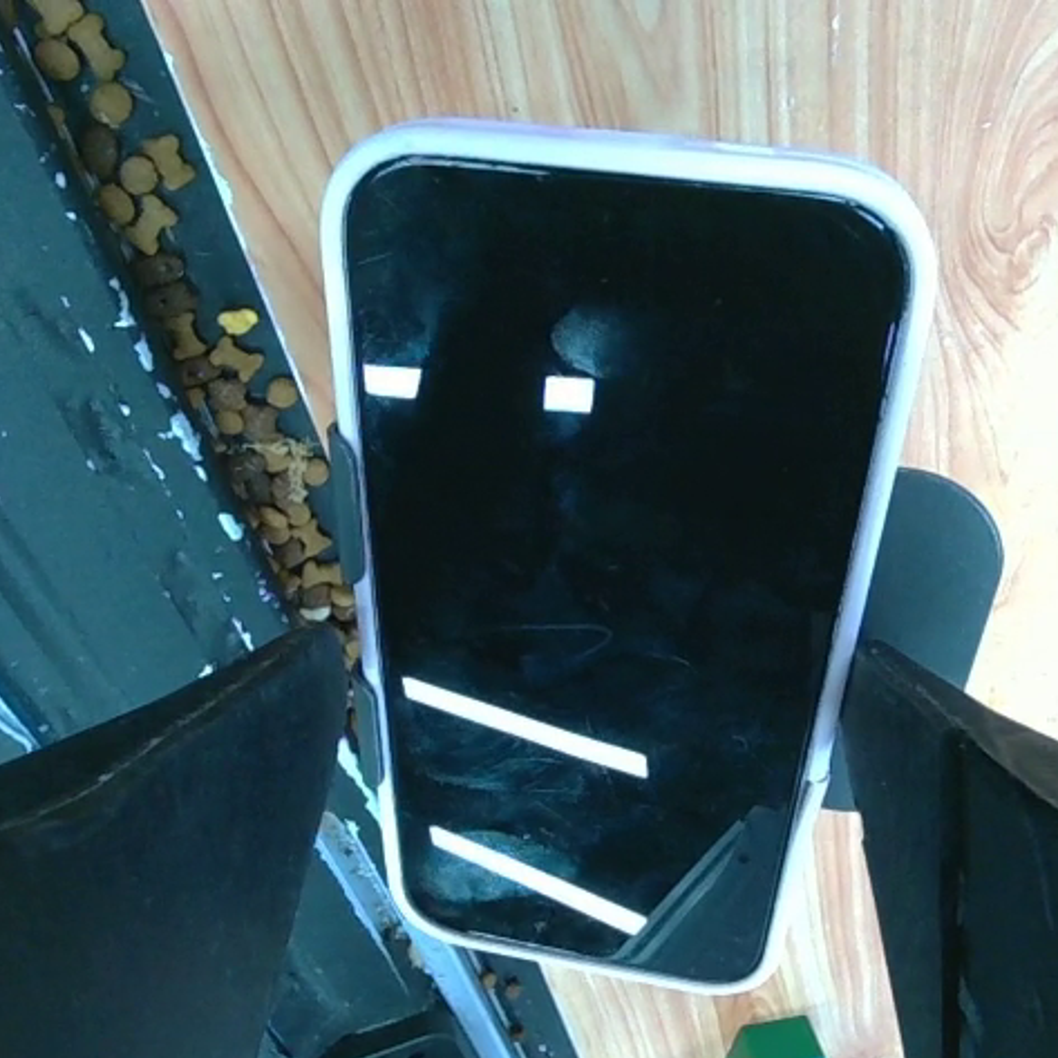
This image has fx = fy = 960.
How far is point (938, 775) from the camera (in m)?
0.100
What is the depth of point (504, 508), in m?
0.132
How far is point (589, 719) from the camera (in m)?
0.148
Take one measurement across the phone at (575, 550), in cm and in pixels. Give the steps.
Real size ~ 7.3 cm
Endpoints: (355, 525), (866, 585)
Size in the image = sqrt((866 - 355)**2 + (585 - 525)**2) = 515 px
